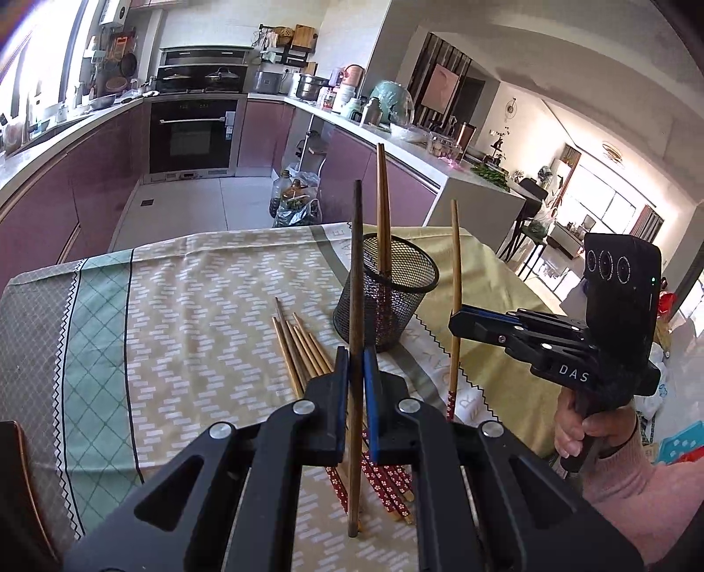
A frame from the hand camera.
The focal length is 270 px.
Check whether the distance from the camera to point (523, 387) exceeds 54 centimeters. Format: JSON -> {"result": false}
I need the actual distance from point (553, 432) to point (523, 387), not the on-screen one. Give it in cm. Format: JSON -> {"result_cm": 8.4}
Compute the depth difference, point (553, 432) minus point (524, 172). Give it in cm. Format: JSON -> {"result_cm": -461.7}
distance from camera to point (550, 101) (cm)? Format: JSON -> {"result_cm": 274.4}
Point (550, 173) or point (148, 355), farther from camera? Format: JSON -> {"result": "point (550, 173)"}
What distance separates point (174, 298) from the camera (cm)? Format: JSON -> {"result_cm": 25.6}
